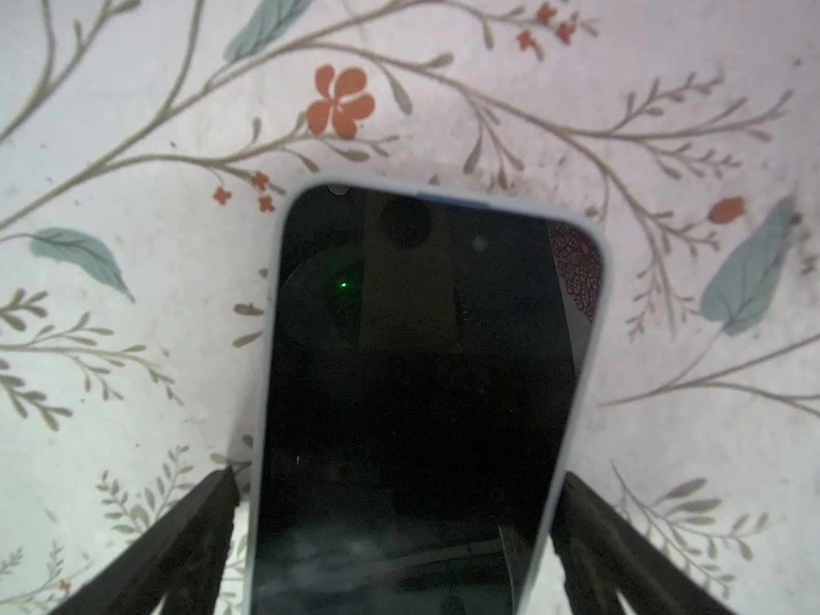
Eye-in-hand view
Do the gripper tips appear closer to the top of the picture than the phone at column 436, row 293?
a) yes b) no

b) no

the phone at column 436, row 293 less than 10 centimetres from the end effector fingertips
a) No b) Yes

b) Yes

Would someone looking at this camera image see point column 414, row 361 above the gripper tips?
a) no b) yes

b) yes

